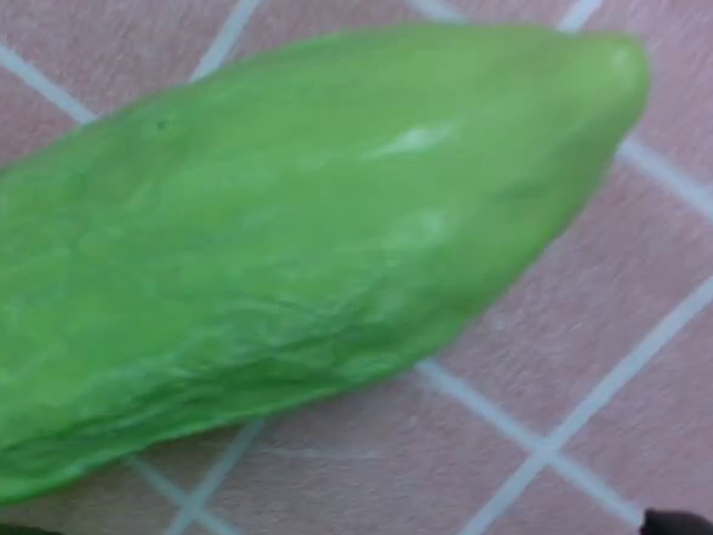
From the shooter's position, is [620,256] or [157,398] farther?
[620,256]

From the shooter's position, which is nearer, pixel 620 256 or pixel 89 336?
pixel 89 336

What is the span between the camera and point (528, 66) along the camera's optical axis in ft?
0.45

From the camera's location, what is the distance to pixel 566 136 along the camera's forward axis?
0.446ft

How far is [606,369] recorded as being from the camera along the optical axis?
0.18 meters

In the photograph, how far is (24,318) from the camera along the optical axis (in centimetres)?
14.0

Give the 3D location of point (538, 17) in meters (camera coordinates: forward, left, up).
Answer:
(0.165, -0.026, 0.036)

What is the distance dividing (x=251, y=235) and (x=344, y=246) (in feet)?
0.04

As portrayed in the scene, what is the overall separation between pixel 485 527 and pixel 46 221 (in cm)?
9.3

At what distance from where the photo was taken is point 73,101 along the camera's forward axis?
0.581 ft

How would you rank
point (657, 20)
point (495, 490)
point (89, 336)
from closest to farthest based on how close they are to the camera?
1. point (89, 336)
2. point (657, 20)
3. point (495, 490)

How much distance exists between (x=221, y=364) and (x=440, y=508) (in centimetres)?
6.3

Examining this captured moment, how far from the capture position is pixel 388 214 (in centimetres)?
13.4

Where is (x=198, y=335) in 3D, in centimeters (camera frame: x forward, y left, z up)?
(13.9, 2.0, -0.9)

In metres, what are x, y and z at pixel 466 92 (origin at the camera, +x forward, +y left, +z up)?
(0.134, -0.013, 0.021)

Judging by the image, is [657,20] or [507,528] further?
[507,528]

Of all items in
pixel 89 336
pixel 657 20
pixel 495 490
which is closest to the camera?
pixel 89 336

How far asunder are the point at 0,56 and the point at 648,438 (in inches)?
4.76

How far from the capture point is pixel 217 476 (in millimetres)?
192

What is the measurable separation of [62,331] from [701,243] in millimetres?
94

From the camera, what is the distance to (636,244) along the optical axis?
0.560 feet

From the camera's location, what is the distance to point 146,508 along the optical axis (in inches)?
7.71

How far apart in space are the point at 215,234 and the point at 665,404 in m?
0.08
